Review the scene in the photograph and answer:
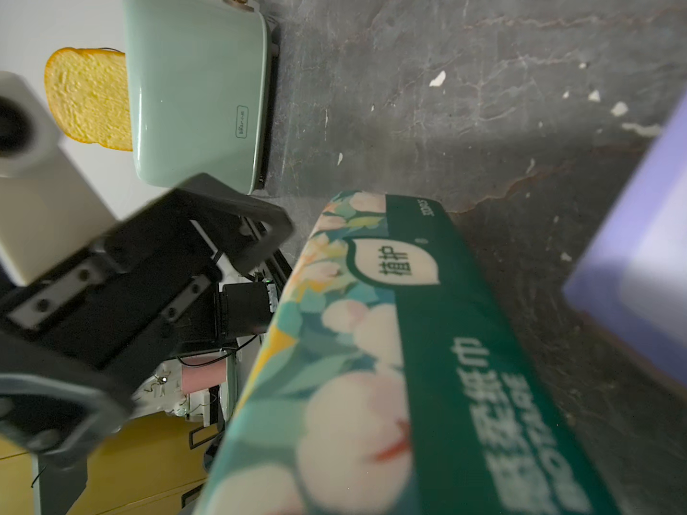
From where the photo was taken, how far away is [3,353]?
0.12 metres

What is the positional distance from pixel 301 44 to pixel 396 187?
23.9cm

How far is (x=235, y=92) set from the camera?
415 millimetres

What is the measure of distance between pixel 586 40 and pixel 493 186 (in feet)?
0.17

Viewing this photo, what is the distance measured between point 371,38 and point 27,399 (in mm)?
252

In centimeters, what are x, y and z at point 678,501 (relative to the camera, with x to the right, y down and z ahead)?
(9.1, 6.2, 8.2)

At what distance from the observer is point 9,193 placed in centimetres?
15.7

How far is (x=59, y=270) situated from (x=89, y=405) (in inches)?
3.28

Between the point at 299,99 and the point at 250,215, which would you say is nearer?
the point at 250,215

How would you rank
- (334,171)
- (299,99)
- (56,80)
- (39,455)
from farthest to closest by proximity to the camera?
(56,80)
(299,99)
(334,171)
(39,455)

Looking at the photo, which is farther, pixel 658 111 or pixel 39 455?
pixel 39 455

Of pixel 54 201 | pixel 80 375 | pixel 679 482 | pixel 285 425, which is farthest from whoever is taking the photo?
pixel 54 201

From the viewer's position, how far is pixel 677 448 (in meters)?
0.08

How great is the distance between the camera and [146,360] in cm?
18.1

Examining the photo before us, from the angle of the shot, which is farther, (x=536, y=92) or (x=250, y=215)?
(x=250, y=215)

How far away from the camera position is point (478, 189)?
140mm

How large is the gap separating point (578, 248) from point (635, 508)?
0.244 feet

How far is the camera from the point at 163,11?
1.189ft

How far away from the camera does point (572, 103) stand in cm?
10.3

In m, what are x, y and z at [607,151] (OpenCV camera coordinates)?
(0.083, -0.031, 0.094)

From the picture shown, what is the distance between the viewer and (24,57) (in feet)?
1.61

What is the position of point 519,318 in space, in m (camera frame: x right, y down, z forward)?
(0.070, 0.023, 0.124)

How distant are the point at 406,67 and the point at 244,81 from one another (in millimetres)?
298
